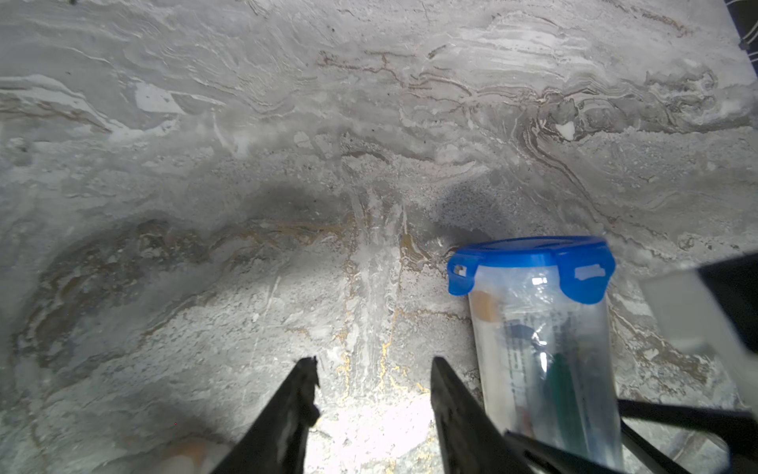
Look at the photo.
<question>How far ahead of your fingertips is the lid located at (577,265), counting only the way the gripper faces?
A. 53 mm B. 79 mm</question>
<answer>A. 53 mm</answer>
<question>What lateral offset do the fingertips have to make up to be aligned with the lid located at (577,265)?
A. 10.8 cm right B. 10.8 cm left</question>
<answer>A. 10.8 cm right</answer>
